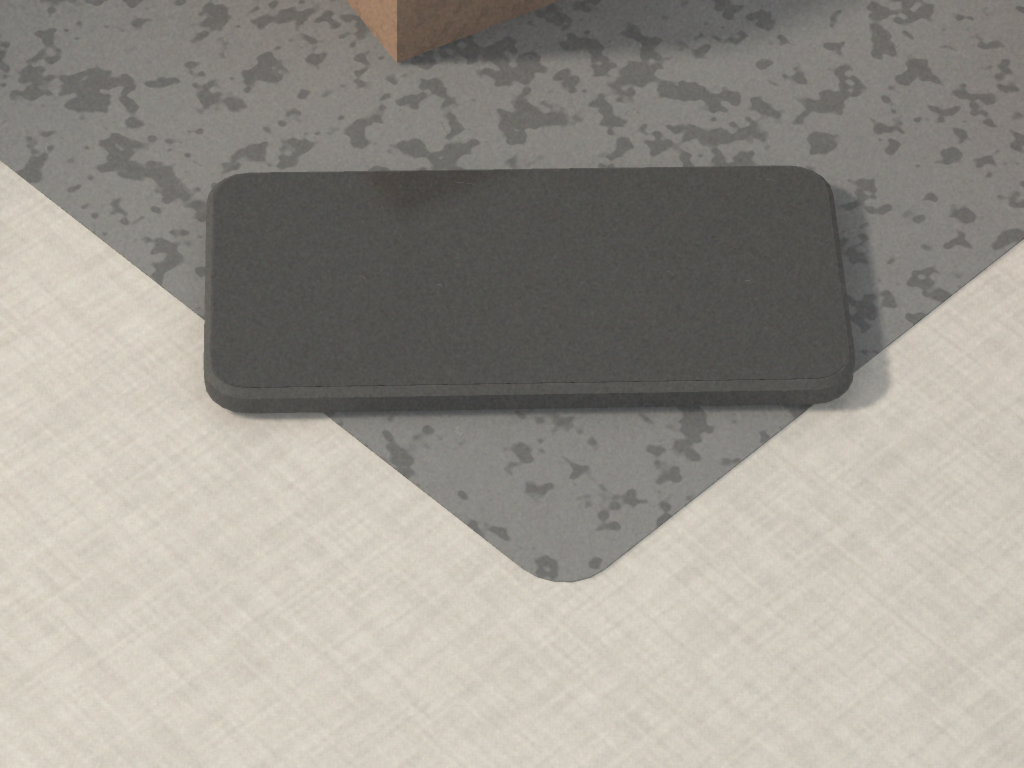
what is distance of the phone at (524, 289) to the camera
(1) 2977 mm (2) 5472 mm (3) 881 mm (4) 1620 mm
3
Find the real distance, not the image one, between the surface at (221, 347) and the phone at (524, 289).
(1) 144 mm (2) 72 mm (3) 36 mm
2
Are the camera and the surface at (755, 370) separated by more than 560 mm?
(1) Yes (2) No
1
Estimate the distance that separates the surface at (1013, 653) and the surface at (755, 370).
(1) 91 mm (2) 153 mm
1
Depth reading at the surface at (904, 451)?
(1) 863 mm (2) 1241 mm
1
